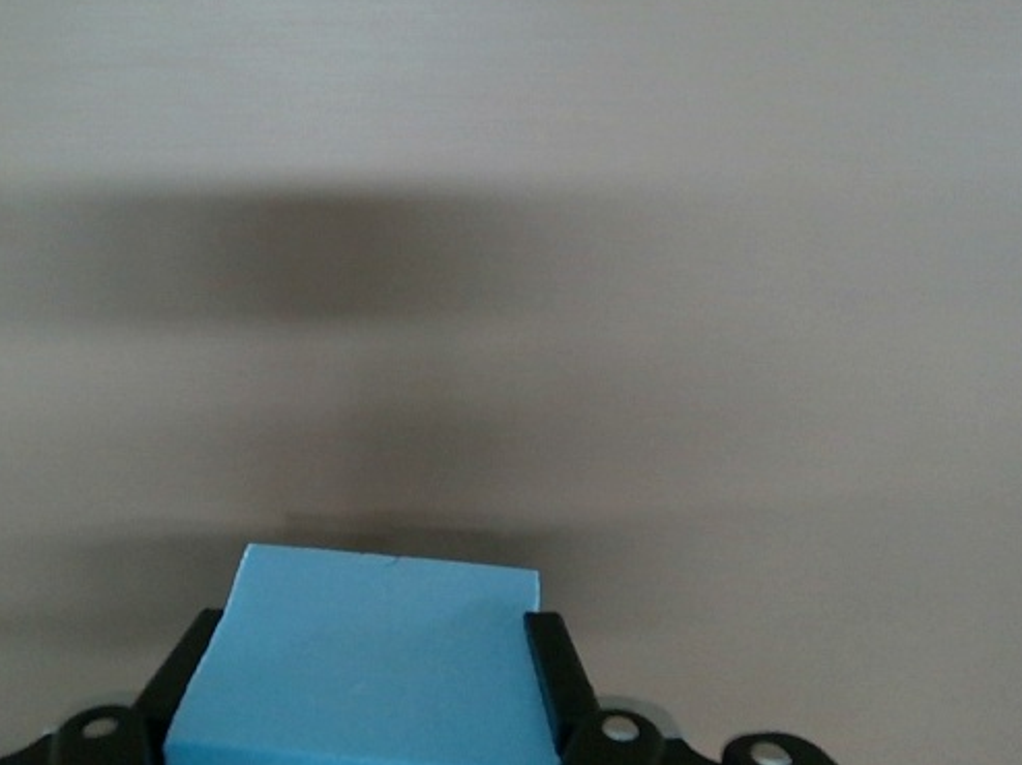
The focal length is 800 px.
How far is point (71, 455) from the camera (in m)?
0.173
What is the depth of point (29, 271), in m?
0.163
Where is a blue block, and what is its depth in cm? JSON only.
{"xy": [363, 697], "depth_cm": 12.8}
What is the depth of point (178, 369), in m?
0.171
